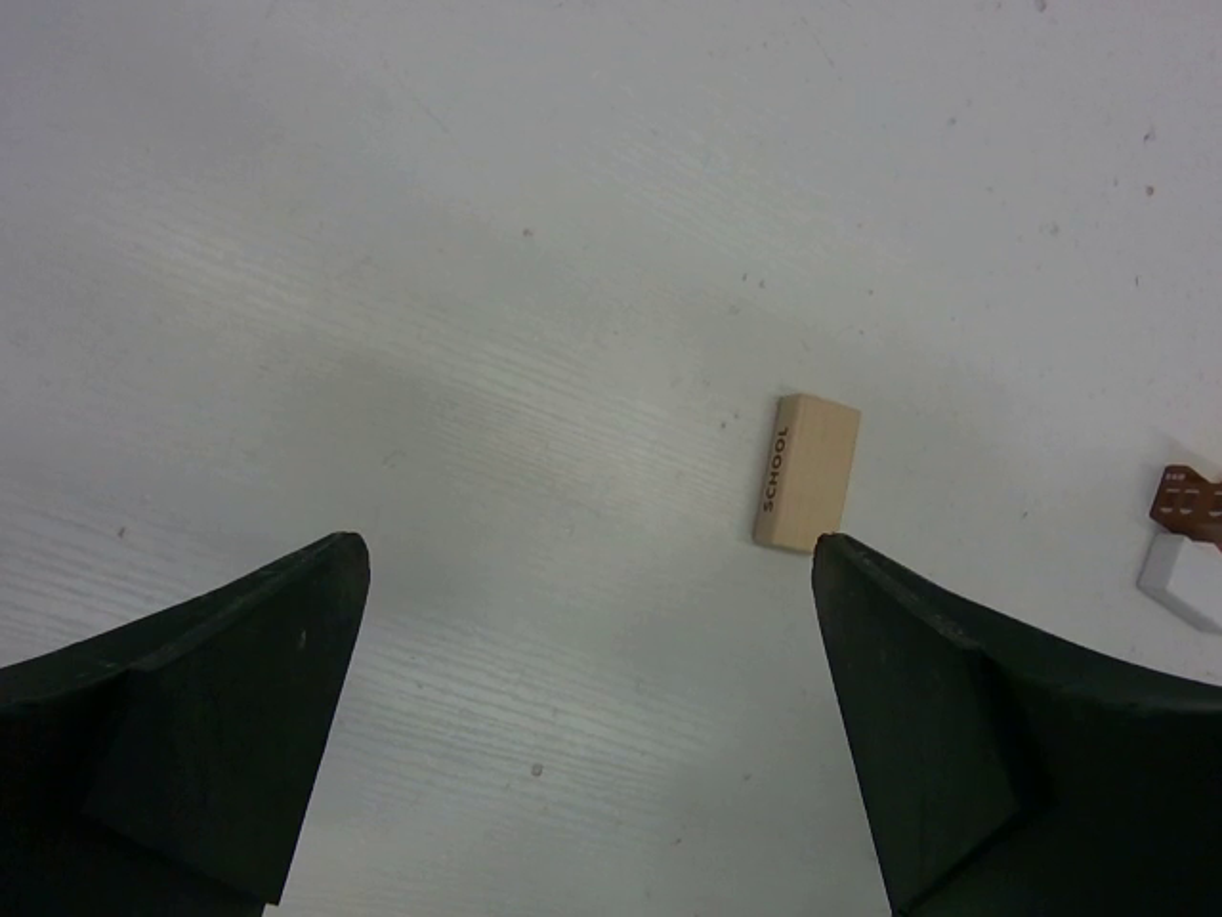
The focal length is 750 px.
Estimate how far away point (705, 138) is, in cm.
28.4
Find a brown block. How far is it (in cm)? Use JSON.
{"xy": [808, 467], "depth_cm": 28.5}
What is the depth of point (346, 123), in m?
0.239
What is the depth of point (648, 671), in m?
0.276
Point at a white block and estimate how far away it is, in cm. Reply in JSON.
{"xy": [1180, 574], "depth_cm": 36.5}
